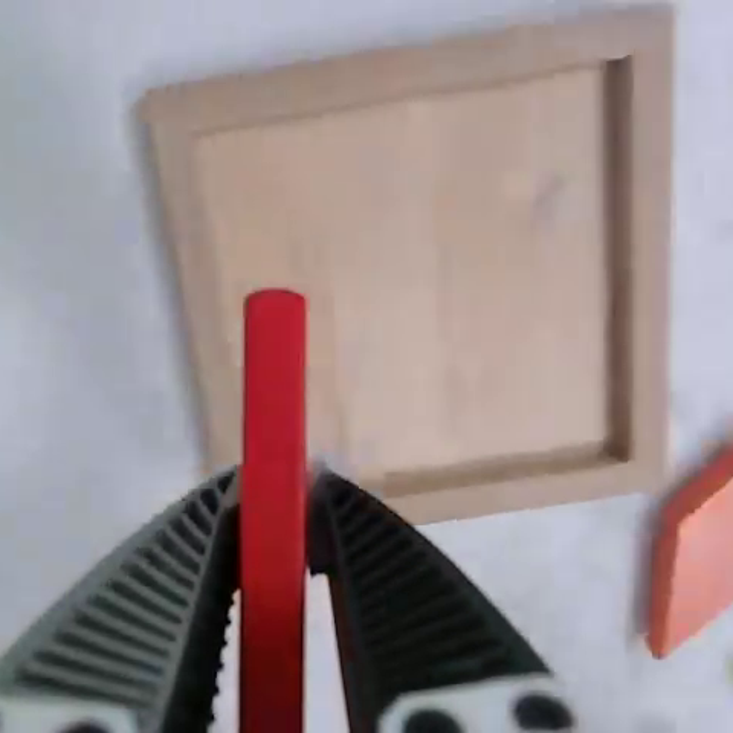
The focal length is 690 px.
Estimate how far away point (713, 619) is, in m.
0.221
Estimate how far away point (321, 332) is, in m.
0.182
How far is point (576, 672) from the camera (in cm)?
22.9
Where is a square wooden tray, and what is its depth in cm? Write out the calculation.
Location: (646, 229)
Edge pixels: (403, 48), (465, 516)
Apparent span = √((465 - 403)² + (516 - 48)²) = 472 px
True span ≈ 12.7 cm
Depth = focal length × true span / apparent span = 690 × 12.7 / 472 = 18.6 cm
